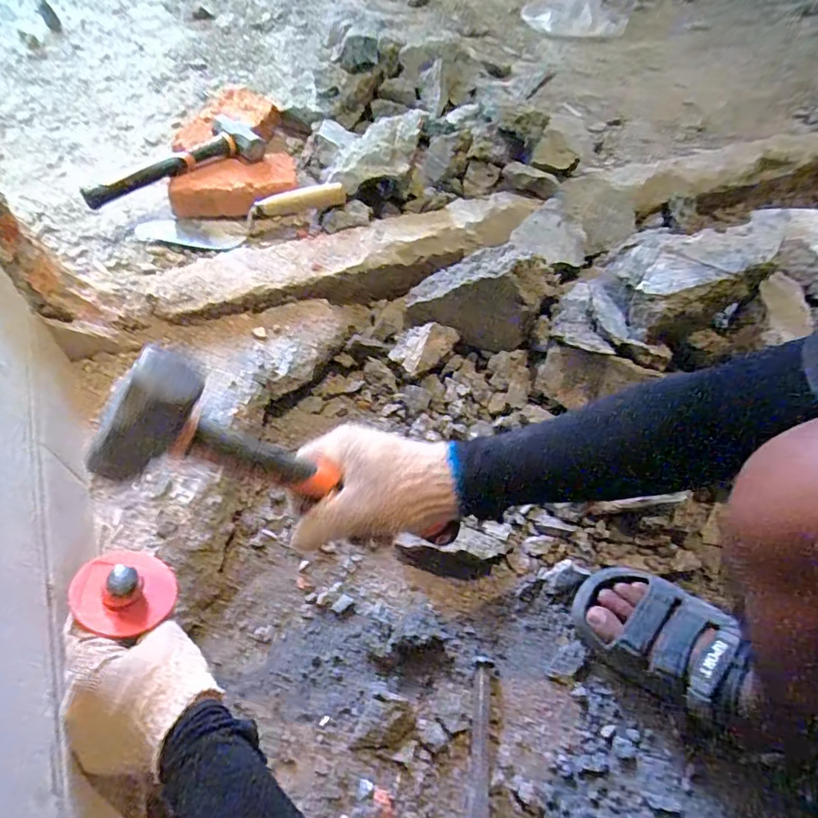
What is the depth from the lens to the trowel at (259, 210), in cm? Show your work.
Edge pixels: (139, 241), (346, 196)
Physical span across the view ≈ 33.5 cm
Apparent span = √((346 - 139)² + (241 - 196)²) = 212 px
Focal length ≈ 530 px
Depth = focal length × physical span / apparent span = 530 × 33.5 / 212 = 83.8 cm
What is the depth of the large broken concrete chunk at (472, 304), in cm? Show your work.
Edge pixels: (406, 295), (552, 295)
Physical span across the view ≈ 20.7 cm
Apparent span = 552 - 406 = 146 px
Depth = focal length × physical span / apparent span = 530 × 20.7 / 146 = 75.1 cm
